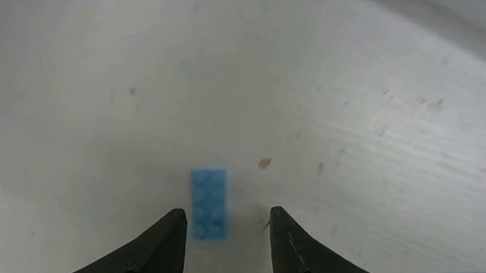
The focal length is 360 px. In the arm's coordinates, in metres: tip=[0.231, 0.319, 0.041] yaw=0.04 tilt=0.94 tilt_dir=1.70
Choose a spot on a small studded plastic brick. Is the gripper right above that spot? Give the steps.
Small studded plastic brick: at (208, 182)
Spot straight below the gripper: (233, 213)
Gap right in the image ≈ -0.010 m
Gap up in the image ≈ 0.014 m
Image right, in the arm's axes = (cos(yaw), sin(yaw)) = (cos(0.04), sin(0.04)) = (0.999, 0.040)
Image up, in the arm's axes = (-sin(yaw), cos(yaw)) = (-0.040, 0.999)
Move = gap right * image right + gap up * image up = -0.010 * (0.999, 0.040) + 0.014 * (-0.040, 0.999) = (-0.011, 0.014) m
Goal = tip + move = (0.231, 0.319) + (-0.011, 0.014) = (0.220, 0.333) m
Distance to move = sqrt((-0.011)^2 + 0.014^2) = 0.018 m
Lined up (within 0.02 m)? 0.018 < 0.02, so yes
